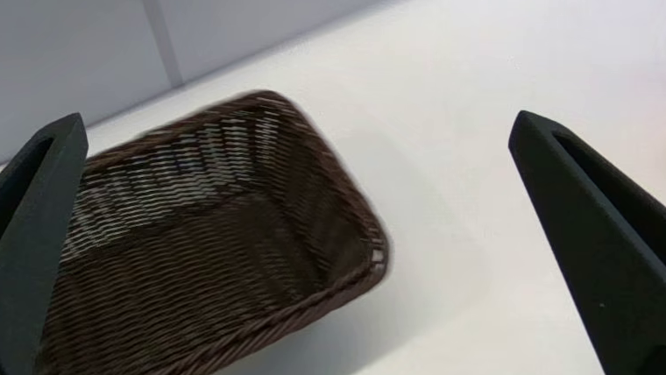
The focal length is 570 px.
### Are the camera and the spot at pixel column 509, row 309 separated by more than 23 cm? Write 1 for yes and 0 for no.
1

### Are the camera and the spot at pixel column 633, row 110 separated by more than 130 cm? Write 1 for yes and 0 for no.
0

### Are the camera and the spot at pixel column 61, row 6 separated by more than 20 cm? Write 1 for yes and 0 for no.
1

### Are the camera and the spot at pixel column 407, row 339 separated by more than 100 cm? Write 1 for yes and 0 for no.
0

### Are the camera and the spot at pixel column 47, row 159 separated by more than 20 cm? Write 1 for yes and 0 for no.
0

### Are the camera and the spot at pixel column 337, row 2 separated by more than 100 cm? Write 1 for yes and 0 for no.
0

